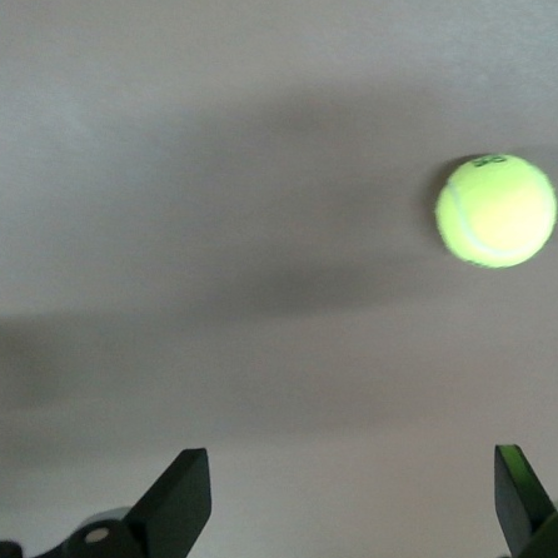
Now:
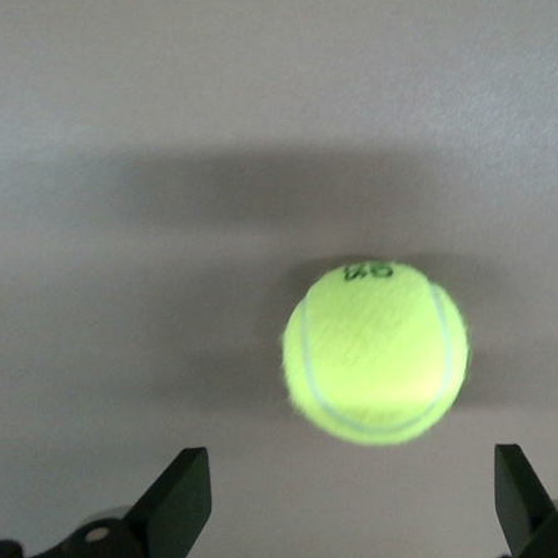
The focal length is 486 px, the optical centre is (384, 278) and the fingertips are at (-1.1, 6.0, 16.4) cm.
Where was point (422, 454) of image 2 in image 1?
[525, 278]
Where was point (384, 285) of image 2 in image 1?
[502, 167]
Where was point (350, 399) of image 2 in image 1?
[492, 234]
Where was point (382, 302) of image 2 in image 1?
[503, 176]
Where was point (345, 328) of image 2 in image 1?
[484, 194]
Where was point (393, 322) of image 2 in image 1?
[512, 187]
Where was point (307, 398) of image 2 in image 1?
[462, 241]
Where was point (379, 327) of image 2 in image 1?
[504, 191]
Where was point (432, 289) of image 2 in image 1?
[530, 167]
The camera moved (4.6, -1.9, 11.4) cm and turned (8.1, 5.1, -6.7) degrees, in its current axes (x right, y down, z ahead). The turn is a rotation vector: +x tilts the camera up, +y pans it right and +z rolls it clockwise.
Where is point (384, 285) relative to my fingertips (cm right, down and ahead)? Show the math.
In image 1: (502, 167)
Lens distortion: small
Corrected for the turn = (502, 167) rotated by (-8.1, -5.1, 6.7) degrees = (463, 250)
Shift in x = 463 - 384 = 79 px
Pixels from centre = 463 - 384 = 79 px
Depth = (focal length · move right - pixels from centre · move ahead) / shift = (486 · 4.6 - 79 · 11.4) / 79 = (2235.6 - 900.6) / 79 = 1335 / 79 = 16.9 cm
Right of the camera = (x - centre x) · depth / focal length = (384 - 384) · 16.9 / 486 = 0.0 cm
Down from the camera = (y - centre y) · depth / focal length = (285 - 278) · 16.9 / 486 = 0.2 cm
From the fingertips = (right, down, depth) - fingertips = (0.0, 0.2, 16.9) - (-1.1, 6.0, 16.4) = (1.1, -5.8, 0.5) cm
Would the fingertips close on that exact spot? no
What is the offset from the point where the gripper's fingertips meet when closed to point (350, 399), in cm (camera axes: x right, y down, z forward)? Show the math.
In image 1: (492, 234)
Lens distortion: small
Corrected for the turn = (492, 234) rotated by (-8.1, -5.1, 6.7) degrees = (448, 313)
Shift in x = 448 - 350 = 98 px
Pixels from centre = 448 - 384 = 64 px
Depth = (focal length · move right - pixels from centre · move ahead) / shift = (486 · 4.6 - 64 · 11.4) / 98 = (2235.6 - 729.6) / 98 = 1506 / 98 = 15.4 cm
Right of the camera = (x - centre x) · depth / focal length = (350 - 384) · 15.4 / 486 = -1.1 cm
Down from the camera = (y - centre y) · depth / focal length = (399 - 278) · 15.4 / 486 = 3.8 cm
From the fingertips = (right, down, depth) - fingertips = (-1.1, 3.8, 15.4) - (-1.1, 6.0, 16.4) = (0.0, -2.2, -1.0) cm
Would the fingertips close on that exact spot? no
